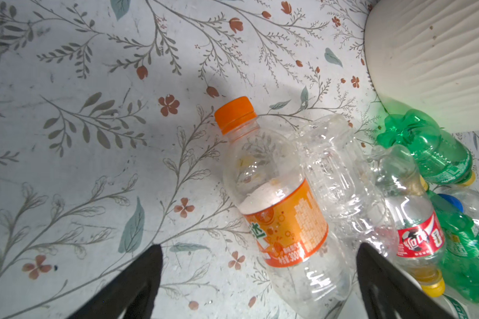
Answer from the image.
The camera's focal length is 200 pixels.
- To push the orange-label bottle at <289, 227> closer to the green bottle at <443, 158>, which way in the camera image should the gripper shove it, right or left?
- Right
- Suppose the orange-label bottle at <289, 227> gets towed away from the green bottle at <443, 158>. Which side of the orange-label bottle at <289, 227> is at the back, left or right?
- Right
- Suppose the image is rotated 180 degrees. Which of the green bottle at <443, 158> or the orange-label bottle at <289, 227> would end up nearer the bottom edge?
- The green bottle
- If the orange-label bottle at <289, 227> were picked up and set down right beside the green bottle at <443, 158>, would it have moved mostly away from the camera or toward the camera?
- Away from the camera
